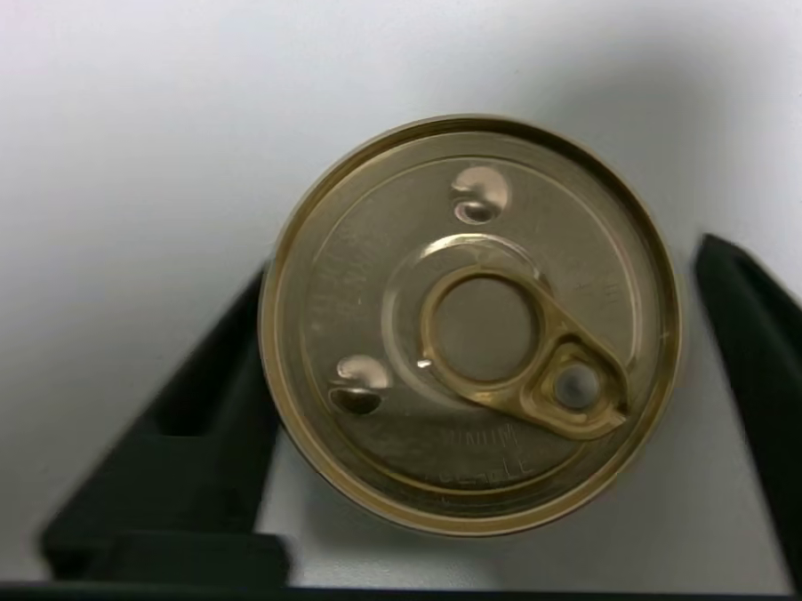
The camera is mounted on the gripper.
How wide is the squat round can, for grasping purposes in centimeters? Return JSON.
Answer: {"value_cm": 6.8}
